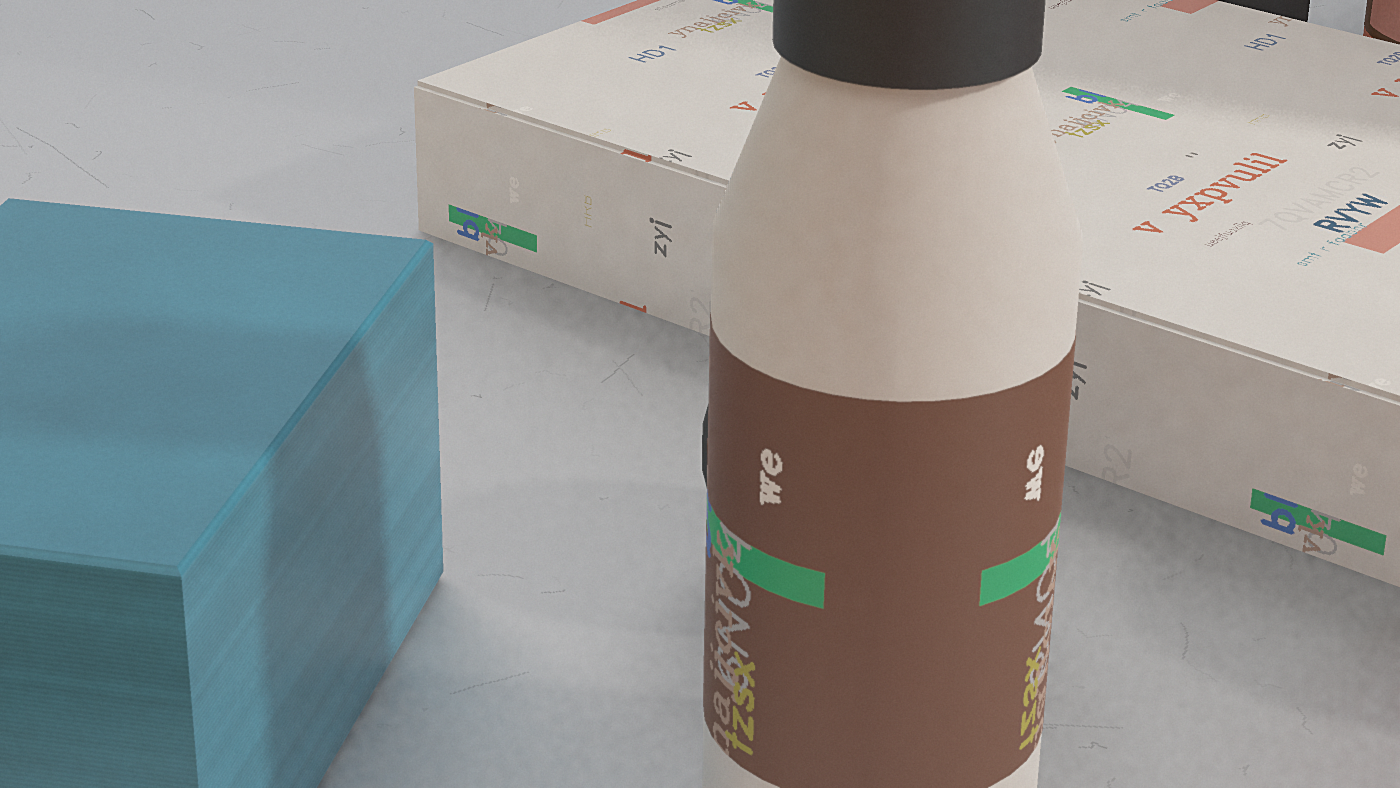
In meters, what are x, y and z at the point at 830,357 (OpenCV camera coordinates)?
(0.014, -0.004, 0.300)

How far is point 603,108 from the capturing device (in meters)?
0.491

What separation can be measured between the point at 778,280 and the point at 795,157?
1.4cm

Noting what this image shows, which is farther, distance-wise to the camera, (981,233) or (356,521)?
(356,521)

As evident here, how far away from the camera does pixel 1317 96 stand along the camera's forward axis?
50.3 centimetres

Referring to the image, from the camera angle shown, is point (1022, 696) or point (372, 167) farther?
point (372, 167)

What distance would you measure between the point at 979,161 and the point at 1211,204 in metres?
0.169

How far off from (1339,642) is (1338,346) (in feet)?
0.152

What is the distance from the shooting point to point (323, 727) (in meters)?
0.351

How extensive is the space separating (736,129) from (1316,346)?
0.121 m

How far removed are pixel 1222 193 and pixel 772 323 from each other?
0.178 m

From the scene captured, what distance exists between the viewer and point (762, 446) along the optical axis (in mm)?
310

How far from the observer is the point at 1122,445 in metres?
0.426

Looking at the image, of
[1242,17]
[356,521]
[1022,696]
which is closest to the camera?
[1022,696]

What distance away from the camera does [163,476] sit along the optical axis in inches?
12.36

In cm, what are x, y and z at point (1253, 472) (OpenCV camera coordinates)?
(8.3, 1.2, 41.2)

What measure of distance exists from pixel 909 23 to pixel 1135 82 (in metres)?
0.229

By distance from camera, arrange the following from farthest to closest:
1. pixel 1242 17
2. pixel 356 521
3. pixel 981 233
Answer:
pixel 1242 17
pixel 356 521
pixel 981 233

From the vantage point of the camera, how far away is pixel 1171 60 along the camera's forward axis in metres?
0.519

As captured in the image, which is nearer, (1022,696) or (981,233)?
(981,233)

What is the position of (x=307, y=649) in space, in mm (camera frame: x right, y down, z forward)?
(-49, 32, 341)

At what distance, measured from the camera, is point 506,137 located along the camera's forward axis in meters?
0.492

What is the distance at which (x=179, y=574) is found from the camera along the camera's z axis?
29.5 centimetres
